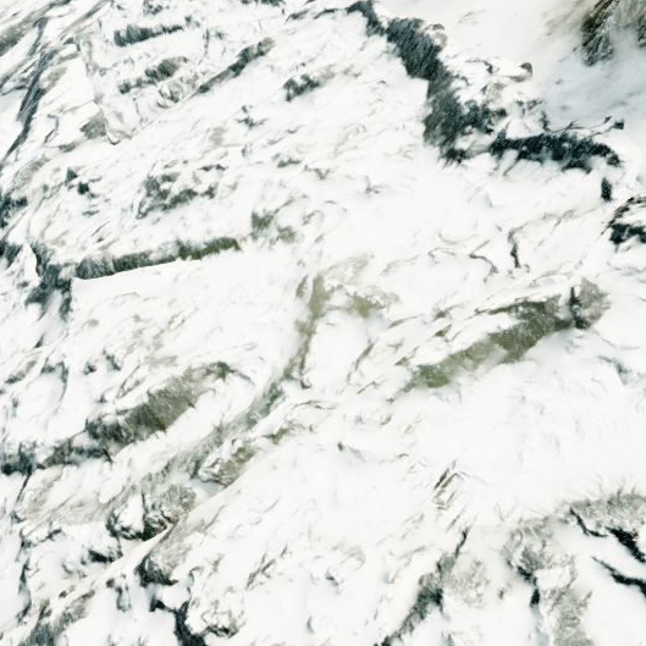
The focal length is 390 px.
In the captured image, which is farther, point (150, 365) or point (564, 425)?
point (150, 365)

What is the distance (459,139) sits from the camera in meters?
4.15

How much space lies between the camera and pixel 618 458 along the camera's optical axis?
248cm

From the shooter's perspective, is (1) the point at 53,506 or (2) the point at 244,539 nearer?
(2) the point at 244,539

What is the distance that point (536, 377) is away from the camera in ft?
9.41

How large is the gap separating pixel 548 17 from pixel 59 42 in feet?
40.1

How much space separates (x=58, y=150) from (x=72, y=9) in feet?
27.7

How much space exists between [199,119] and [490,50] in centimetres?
442

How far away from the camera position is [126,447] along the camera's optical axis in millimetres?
3990

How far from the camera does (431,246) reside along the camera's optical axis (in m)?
3.64

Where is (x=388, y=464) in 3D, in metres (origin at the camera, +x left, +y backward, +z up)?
(-0.51, -2.95, -1.09)

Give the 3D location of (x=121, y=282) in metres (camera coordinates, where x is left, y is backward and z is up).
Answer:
(2.61, -5.21, 0.51)

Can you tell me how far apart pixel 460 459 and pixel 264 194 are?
3.73 metres

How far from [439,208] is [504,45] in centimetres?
231

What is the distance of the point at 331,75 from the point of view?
18.1 feet

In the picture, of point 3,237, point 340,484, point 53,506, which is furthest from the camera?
point 3,237

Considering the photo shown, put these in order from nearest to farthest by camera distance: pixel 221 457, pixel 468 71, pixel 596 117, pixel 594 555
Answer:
pixel 594 555, pixel 221 457, pixel 596 117, pixel 468 71

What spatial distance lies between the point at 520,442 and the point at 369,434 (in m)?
1.11

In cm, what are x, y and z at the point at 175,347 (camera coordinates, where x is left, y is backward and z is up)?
(159, -429, -27)

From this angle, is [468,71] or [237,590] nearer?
[237,590]

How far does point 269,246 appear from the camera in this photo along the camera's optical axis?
15.1 feet

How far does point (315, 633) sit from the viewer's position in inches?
98.9

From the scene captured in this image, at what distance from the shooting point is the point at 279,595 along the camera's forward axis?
2706mm
